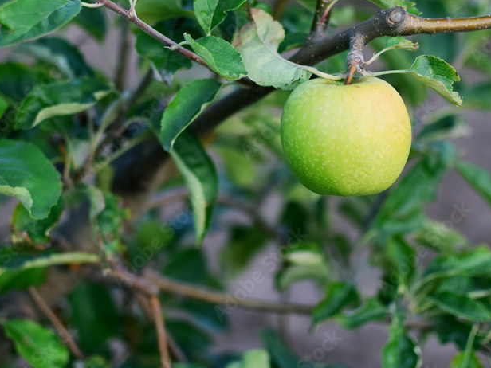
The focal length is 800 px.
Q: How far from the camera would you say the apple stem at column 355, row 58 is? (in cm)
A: Close to 44.2 centimeters.
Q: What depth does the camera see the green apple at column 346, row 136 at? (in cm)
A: About 43.4 centimeters.
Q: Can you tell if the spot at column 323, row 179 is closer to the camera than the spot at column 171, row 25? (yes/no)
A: Yes
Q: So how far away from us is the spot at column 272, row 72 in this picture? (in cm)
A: Depth: 46.5 centimeters.
